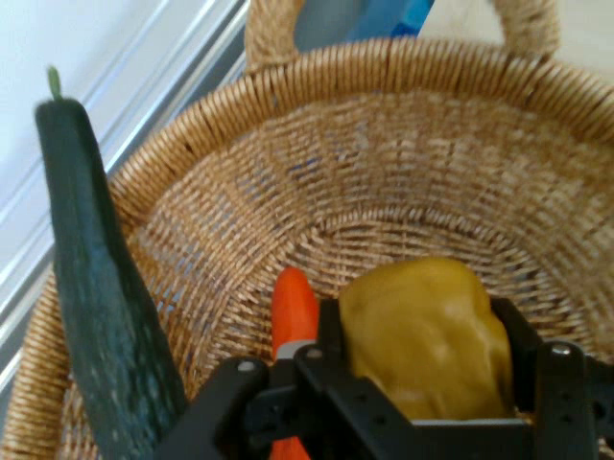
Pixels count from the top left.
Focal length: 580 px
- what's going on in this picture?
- a black gripper has a yellow pepper over a woven basket, with a cucumber at the left and something orange-red behind the gripper.
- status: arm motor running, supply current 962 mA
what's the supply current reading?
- the supply current is 962 mA.
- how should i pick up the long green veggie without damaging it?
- grip it gently around the middle so you don't bruise or snap it.
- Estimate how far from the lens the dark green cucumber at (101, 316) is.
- Estimated at 192 mm.
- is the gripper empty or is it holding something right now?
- it looks like it's closed around a yellow pepper.
